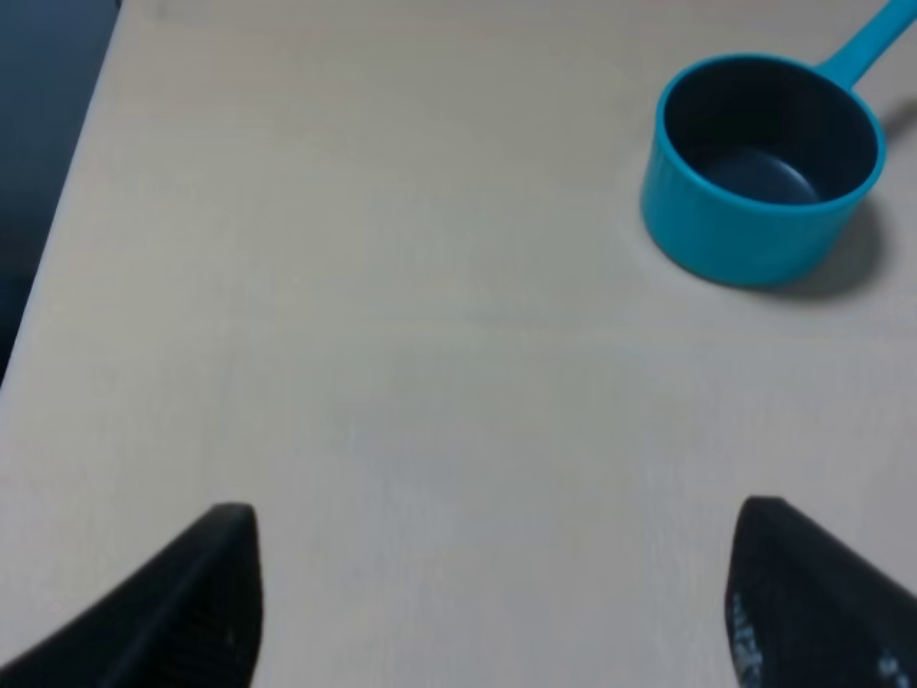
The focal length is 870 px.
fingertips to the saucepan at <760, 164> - 429mm
